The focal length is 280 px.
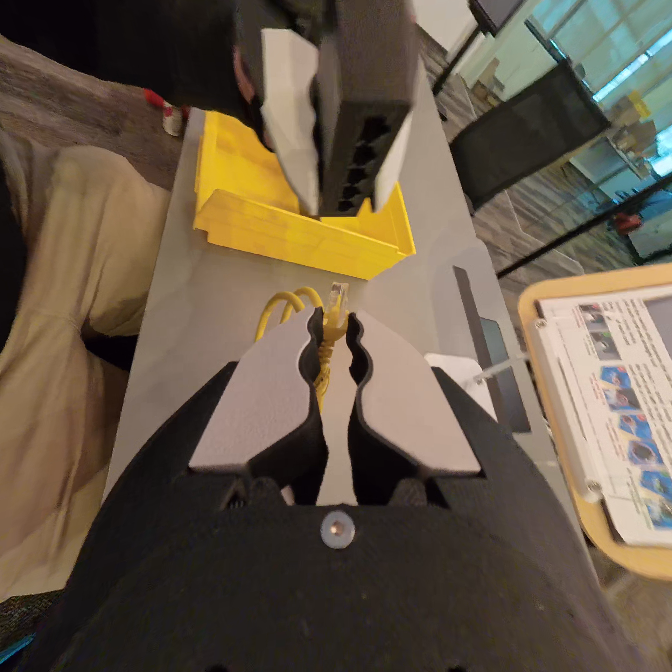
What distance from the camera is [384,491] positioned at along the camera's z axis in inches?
13.69

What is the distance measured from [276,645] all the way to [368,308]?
1.483 feet

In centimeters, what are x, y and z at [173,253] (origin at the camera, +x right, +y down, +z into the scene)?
(-19.9, -10.0, 34.4)

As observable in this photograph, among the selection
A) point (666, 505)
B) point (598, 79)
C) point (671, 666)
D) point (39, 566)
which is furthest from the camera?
point (598, 79)

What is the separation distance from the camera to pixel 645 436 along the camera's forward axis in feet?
1.015

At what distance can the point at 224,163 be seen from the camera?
437 mm

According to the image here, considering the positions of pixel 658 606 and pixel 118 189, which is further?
pixel 658 606

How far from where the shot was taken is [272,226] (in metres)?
0.347

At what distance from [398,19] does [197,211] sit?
29.4 centimetres

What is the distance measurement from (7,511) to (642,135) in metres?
7.264

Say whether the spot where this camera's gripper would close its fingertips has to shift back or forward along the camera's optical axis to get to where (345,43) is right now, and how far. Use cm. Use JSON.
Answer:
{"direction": "back", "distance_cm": 5.5}

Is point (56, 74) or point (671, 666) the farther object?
point (671, 666)

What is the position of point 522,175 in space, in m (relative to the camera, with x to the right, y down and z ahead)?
(0.678, -0.583, 1.026)

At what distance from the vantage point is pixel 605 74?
421.4cm

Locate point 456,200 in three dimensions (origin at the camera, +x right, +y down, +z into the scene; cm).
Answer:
(35.6, -40.0, 83.1)

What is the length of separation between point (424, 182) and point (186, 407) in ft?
2.839

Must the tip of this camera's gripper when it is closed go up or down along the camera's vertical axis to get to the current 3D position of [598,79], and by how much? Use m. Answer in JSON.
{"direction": "up", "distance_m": 3.876}

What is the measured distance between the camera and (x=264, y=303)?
1.250 ft

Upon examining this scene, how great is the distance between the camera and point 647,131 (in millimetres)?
4329

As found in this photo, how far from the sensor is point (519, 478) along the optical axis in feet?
0.202

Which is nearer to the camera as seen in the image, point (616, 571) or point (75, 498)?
point (75, 498)

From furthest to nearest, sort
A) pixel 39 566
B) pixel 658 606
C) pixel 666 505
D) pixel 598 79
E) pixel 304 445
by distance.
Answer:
pixel 598 79
pixel 658 606
pixel 666 505
pixel 39 566
pixel 304 445

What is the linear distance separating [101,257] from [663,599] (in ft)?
11.046

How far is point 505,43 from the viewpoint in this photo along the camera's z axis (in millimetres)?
3892

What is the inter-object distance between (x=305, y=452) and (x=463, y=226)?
866mm

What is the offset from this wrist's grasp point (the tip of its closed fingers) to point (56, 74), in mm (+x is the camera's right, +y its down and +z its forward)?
(-1086, -1008, 953)

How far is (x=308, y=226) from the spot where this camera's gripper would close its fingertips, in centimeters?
24.5
